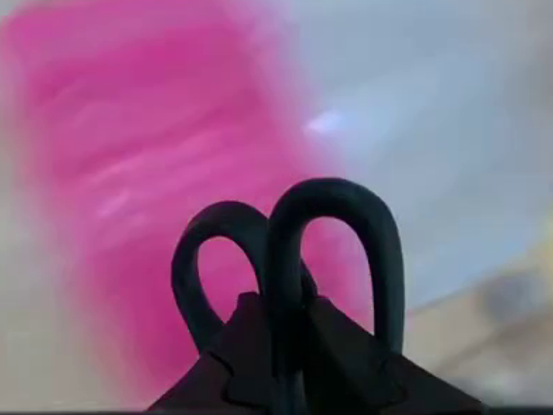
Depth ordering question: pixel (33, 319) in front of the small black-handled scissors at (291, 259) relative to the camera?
no

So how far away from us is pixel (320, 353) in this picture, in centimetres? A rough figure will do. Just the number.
8

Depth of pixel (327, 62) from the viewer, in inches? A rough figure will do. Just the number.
12

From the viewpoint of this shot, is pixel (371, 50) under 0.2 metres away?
no

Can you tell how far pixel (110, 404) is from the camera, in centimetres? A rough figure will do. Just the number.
23

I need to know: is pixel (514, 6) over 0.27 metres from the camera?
yes

